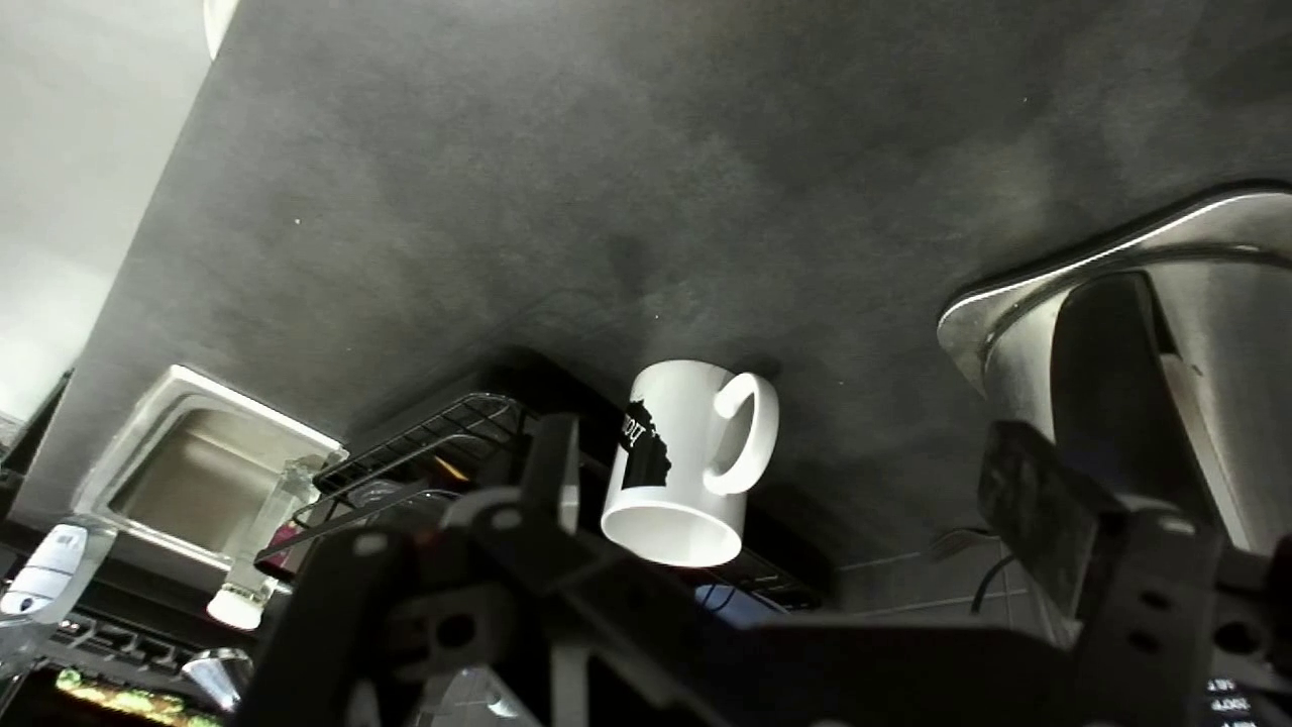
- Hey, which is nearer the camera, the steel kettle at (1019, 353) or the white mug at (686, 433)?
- The steel kettle is the nearer one.
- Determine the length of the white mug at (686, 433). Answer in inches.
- Roughly 5.2 inches at its longest.
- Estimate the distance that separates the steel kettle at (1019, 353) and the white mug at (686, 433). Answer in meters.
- About 0.187 meters.
